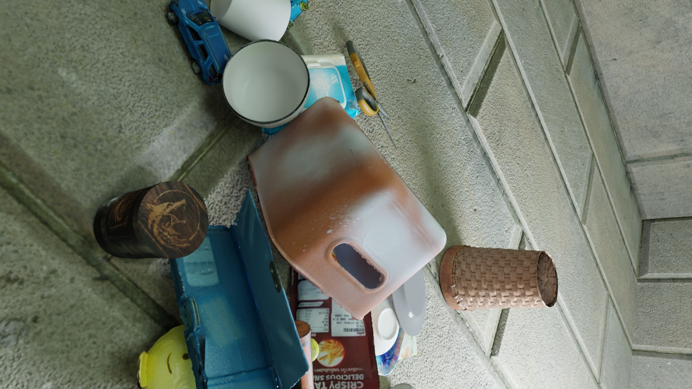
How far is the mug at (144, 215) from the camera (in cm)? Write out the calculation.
Edges: (93, 220), (208, 219)
Actual size: about 12.9 cm
Apparent size = sqrt((208 - 93)^2 + (220 - 219)^2) = 115 px
Focal length: about 500 px
Depth = focal length * actual size / apparent size = 500 * 12.9 / 115 = 56.1 cm
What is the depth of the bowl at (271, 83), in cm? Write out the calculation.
Edges: (221, 82), (310, 82)
Actual size: about 12.0 cm
Apparent size = 310 - 221 = 89 px
Depth = focal length * actual size / apparent size = 500 * 12.0 / 89 = 67.4 cm
